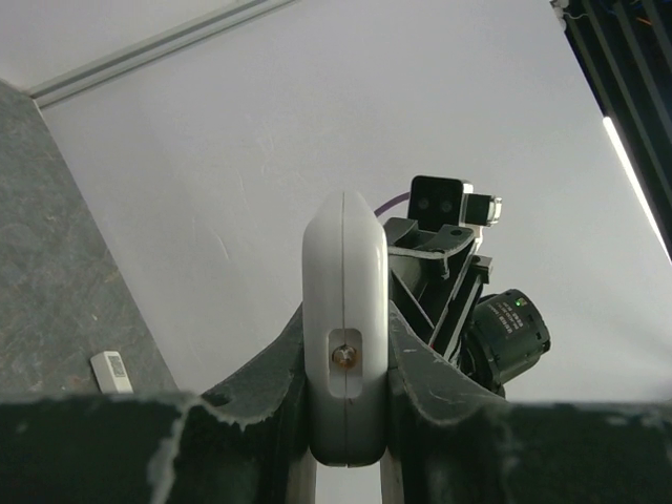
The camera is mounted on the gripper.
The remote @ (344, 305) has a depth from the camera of 8.7 cm.
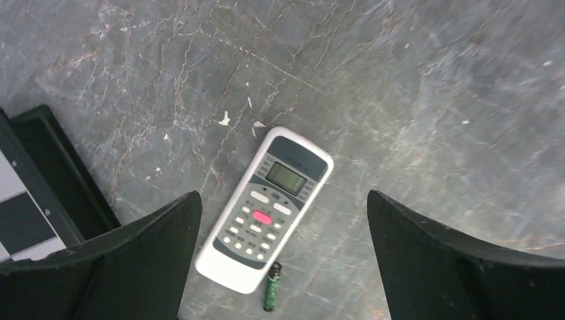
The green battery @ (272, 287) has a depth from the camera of 24.3 cm.
